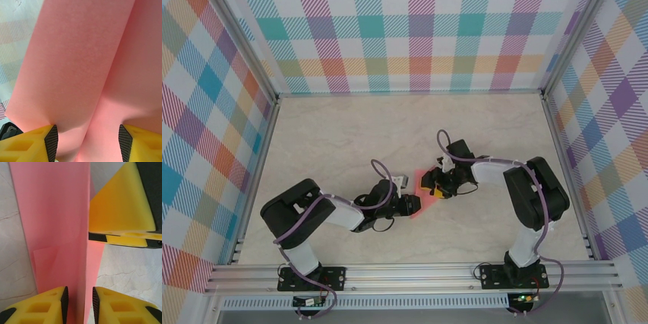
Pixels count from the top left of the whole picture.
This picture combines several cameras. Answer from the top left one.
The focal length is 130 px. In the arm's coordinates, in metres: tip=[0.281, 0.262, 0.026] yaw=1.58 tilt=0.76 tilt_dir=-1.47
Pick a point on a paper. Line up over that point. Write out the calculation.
Paper: at (81, 50)
Going straight down, the gripper lands at: (103, 117)
Offset right in the image: about -0.011 m
Offset up in the image: about 0.054 m
Image right, in the arm's axes = (cos(yaw), sin(yaw)) = (cos(1.58), sin(1.58)) = (-0.009, 1.000)
Image up, in the arm's axes = (-sin(yaw), cos(yaw)) = (-1.000, -0.009)
Move = offset right * image right + offset up * image up = -0.011 * (-0.009, 1.000) + 0.054 * (-1.000, -0.009) = (-0.054, -0.011) m
Target = tip + move = (0.281, 0.262) + (-0.054, -0.011) = (0.227, 0.251) m
Distance to move = sqrt((-0.054)^2 + (-0.011)^2) = 0.055 m
Lined up to begin with (within 0.02 m)? 0.055 >= 0.02, so no
